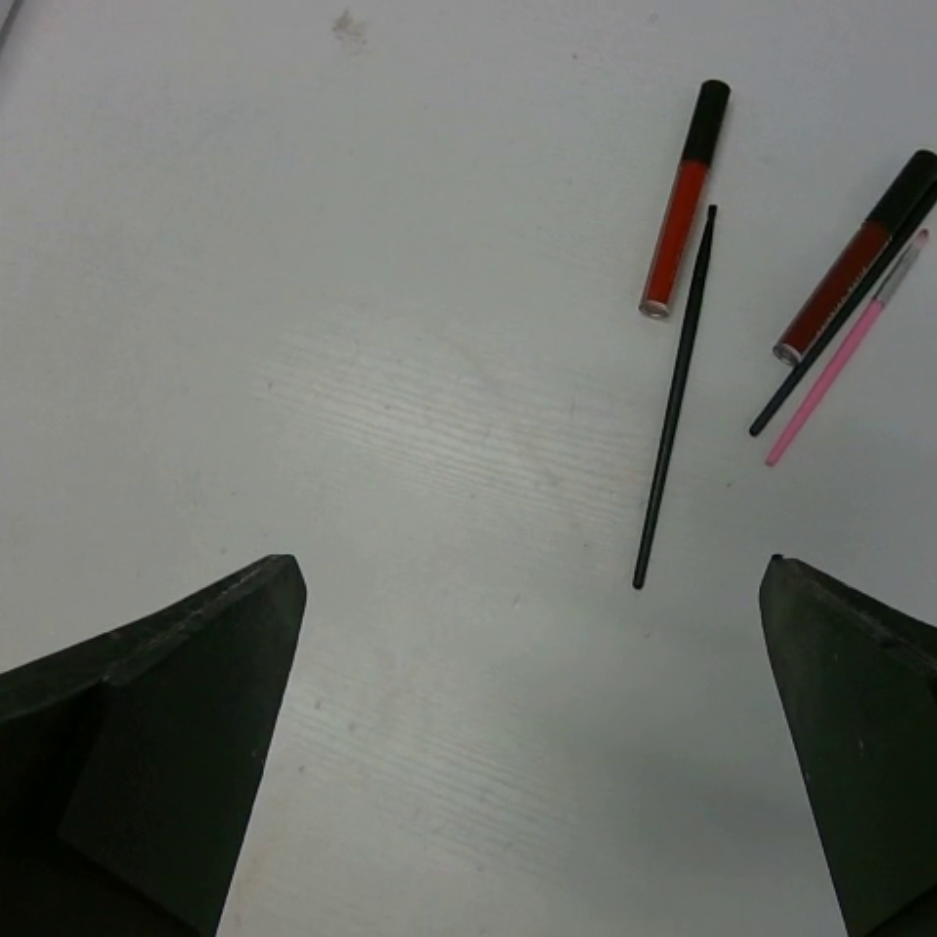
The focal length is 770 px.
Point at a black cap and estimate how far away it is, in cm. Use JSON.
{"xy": [920, 170], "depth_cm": 31.0}
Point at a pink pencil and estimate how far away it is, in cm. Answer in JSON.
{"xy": [908, 258], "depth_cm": 31.4}
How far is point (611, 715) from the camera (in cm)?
30.5
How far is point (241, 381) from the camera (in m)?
0.336
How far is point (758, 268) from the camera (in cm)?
32.1
